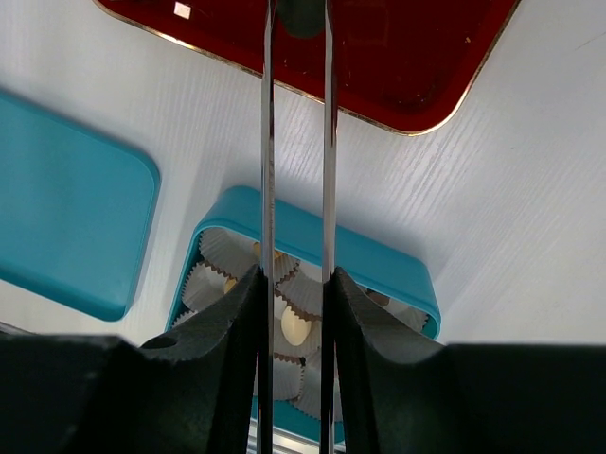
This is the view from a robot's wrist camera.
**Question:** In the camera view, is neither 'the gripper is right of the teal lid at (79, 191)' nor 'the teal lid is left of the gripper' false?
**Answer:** Yes.

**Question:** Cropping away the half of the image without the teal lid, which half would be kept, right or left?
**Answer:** Left.

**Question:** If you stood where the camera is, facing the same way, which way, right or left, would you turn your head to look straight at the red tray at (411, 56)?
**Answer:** Right.

